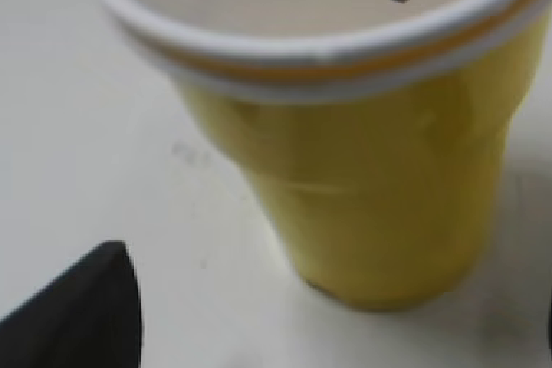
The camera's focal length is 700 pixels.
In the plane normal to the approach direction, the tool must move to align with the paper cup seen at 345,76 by 0.1 cm to the left and 4.8 cm up.
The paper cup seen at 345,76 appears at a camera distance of 7.9 cm.
